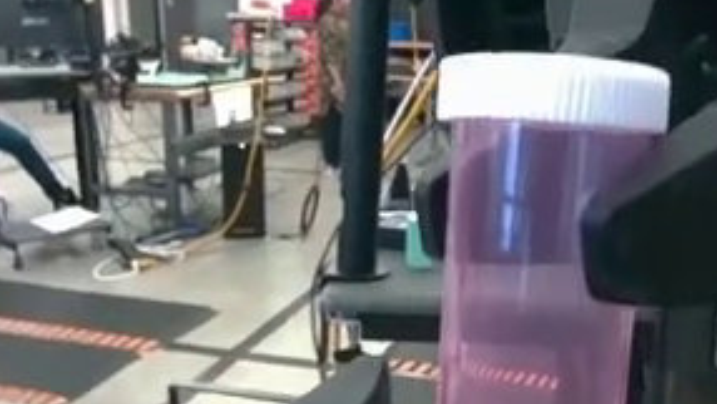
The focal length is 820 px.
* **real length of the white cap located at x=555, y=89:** 3 centimeters
